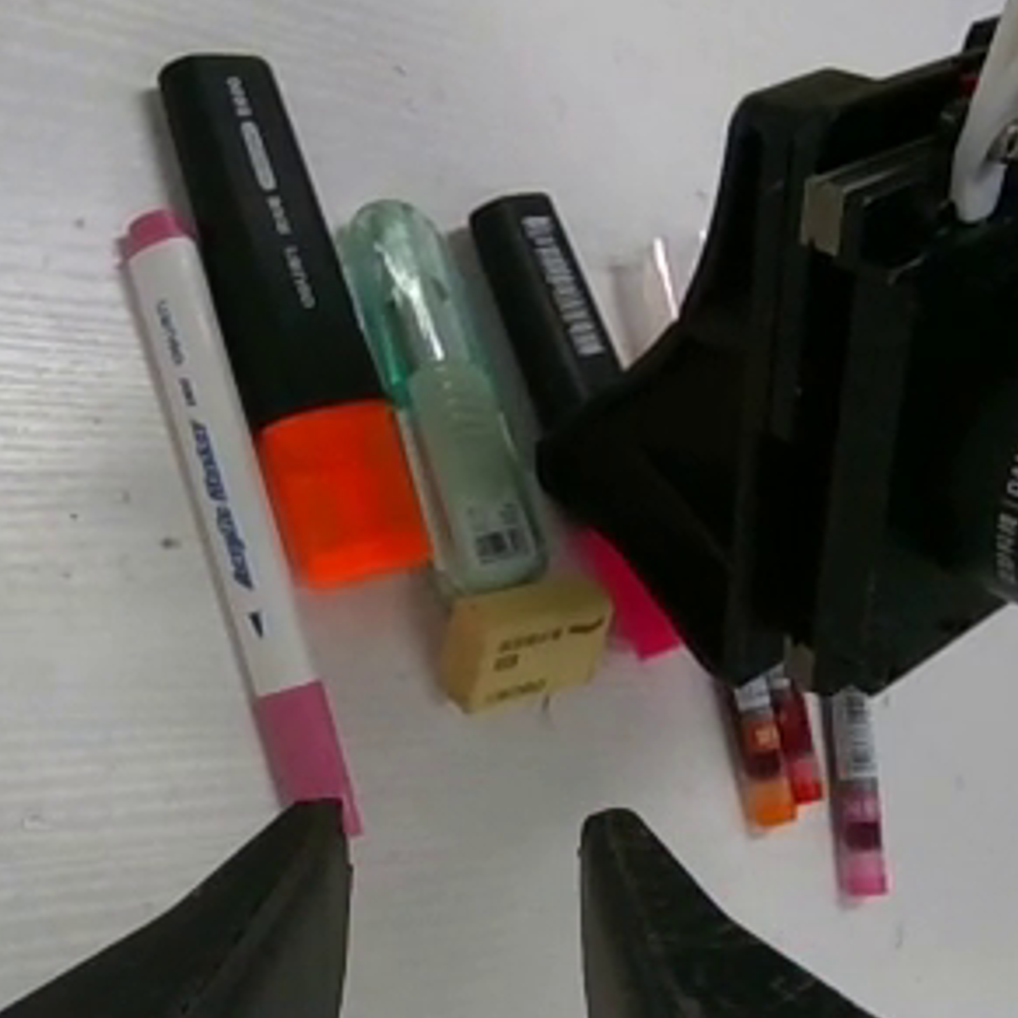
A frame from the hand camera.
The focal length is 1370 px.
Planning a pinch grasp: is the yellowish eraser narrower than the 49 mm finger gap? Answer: yep
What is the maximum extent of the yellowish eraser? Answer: 36 mm
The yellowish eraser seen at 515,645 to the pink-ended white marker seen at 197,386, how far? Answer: 78 mm
